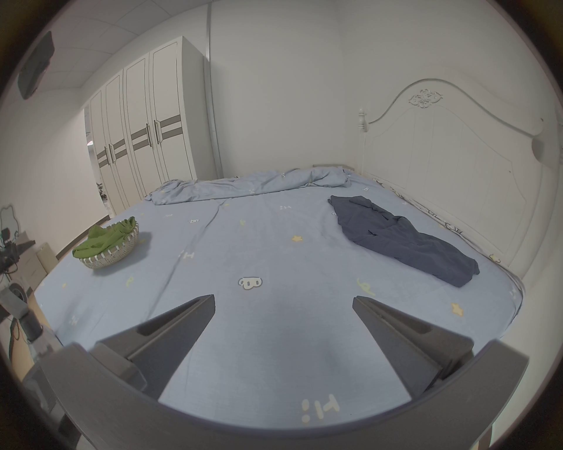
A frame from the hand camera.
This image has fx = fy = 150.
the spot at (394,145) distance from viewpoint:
735 mm
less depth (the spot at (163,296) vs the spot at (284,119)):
The spot at (163,296)
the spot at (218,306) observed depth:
258 mm
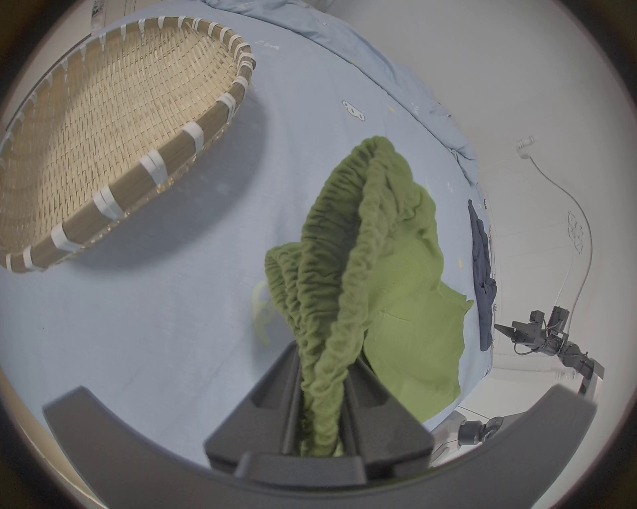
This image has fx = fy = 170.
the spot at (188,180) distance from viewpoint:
120 mm
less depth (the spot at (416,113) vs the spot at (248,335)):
The spot at (248,335)
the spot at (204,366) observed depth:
107 mm
